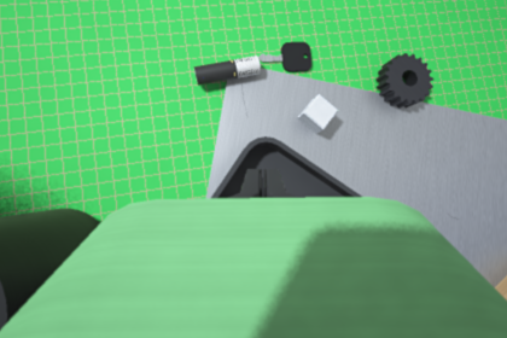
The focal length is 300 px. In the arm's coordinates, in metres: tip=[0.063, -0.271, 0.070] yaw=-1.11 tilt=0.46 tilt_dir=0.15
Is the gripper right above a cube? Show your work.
Cube: at (318, 114)
Where the gripper would land: (247, 187)
Error right in the picture: about 0.052 m
Error up in the picture: about 0.055 m
Picture right, in the arm's axes = (cos(yaw), sin(yaw)) = (cos(-1.11), sin(-1.11)) = (0.445, -0.896)
Picture up, in the arm's axes = (-sin(yaw), cos(yaw)) = (0.896, 0.445)
Move = error right * picture right + error up * picture up = 0.052 * (0.445, -0.896) + 0.055 * (0.896, 0.445) = (0.072, -0.022) m
Target = tip + move = (0.063, -0.271) + (0.072, -0.022) = (0.135, -0.293) m
Distance to move = sqrt(0.072^2 + (-0.022)^2) = 0.075 m
Lined up (within 0.02 m)? 0.075 >= 0.02, so no
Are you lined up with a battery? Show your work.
Battery: at (227, 70)
Where the gripper would land: (247, 187)
Error right in the picture: about -0.016 m
Error up in the picture: about 0.089 m
Picture right, in the arm's axes = (cos(yaw), sin(yaw)) = (cos(-1.11), sin(-1.11)) = (0.445, -0.896)
Picture up, in the arm's axes = (-sin(yaw), cos(yaw)) = (0.896, 0.445)
Move = error right * picture right + error up * picture up = -0.016 * (0.445, -0.896) + 0.089 * (0.896, 0.445) = (0.073, 0.054) m
Target = tip + move = (0.063, -0.271) + (0.073, 0.054) = (0.136, -0.217) m
Distance to move = sqrt(0.073^2 + 0.054^2) = 0.091 m
Lined up (within 0.02 m)? 0.091 >= 0.02, so no
